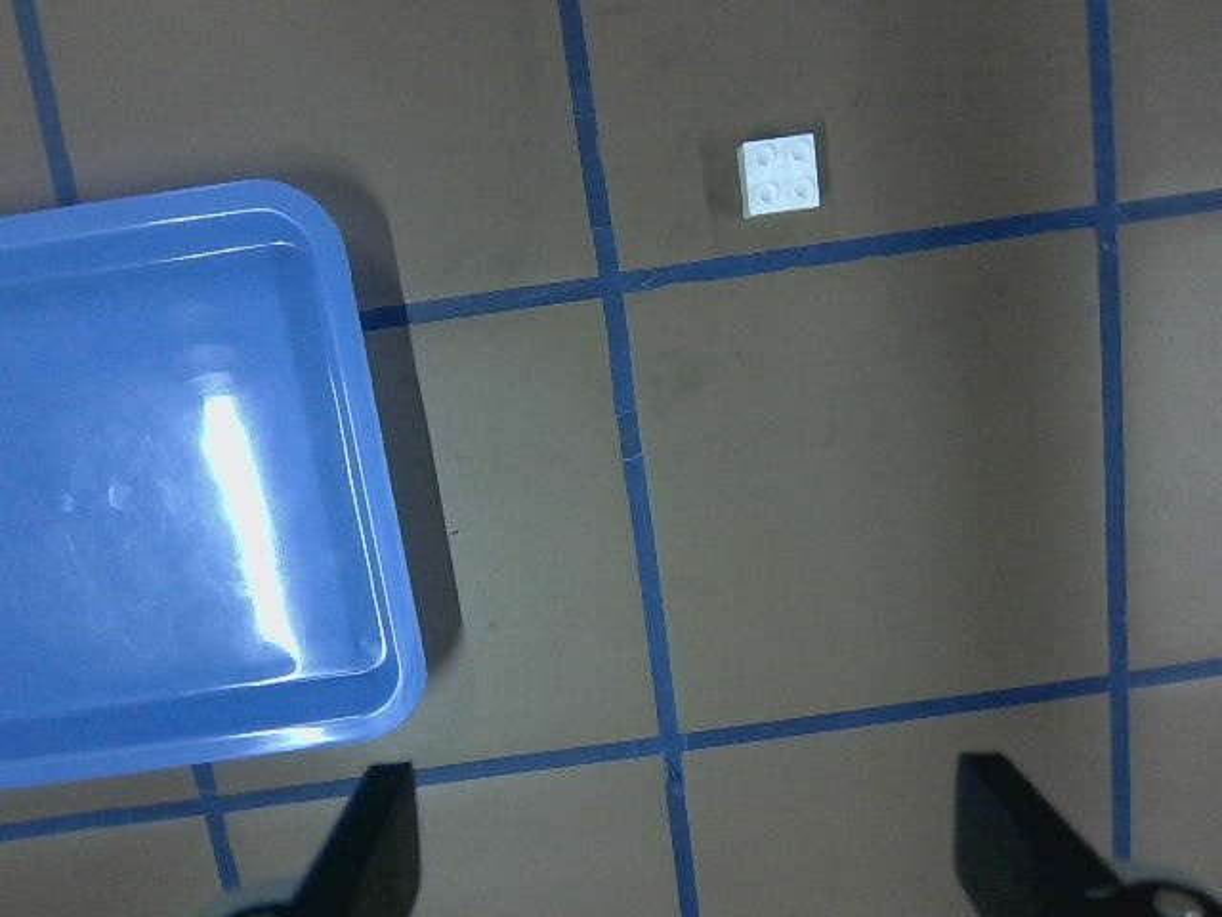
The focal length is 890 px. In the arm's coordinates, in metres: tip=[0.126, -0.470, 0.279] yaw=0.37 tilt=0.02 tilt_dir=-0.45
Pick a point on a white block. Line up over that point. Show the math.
White block: at (778, 170)
Where the gripper would land: (633, 504)
Error right in the image ≈ 0.067 m
Error up in the image ≈ 0.153 m
Image right, in the arm's axes = (cos(yaw), sin(yaw)) = (cos(0.37), sin(0.37)) = (0.932, 0.362)
Image up, in the arm's axes = (-sin(yaw), cos(yaw)) = (-0.362, 0.932)
Move = error right × image right + error up × image up = 0.067 × (0.932, 0.362) + 0.153 × (-0.362, 0.932) = (0.007, 0.167) m
Target = tip + move = (0.126, -0.470) + (0.007, 0.167) = (0.133, -0.303) m
Length of the move = √(0.007² + 0.167²) = 0.167 m
Already lined up (within 0.02 m)? 0.167 ≥ 0.02, so no
